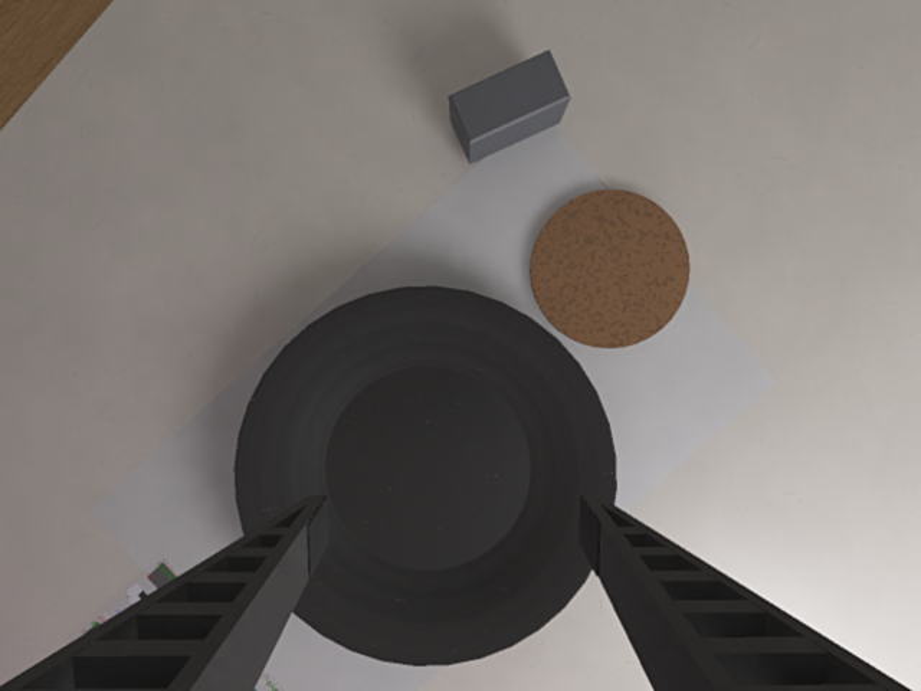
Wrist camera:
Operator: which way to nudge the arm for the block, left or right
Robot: Right.
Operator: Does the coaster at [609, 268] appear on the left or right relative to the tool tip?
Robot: Right.
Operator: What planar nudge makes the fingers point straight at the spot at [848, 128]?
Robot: Right by 9.8 inches and up by 6.7 inches.
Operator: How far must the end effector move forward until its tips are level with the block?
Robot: Approximately 5.7 inches.
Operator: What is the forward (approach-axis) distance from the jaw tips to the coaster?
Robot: Approximately 6.5 inches.
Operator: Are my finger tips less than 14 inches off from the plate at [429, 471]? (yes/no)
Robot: Yes.
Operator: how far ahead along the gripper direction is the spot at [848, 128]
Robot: Approximately 6.8 inches.
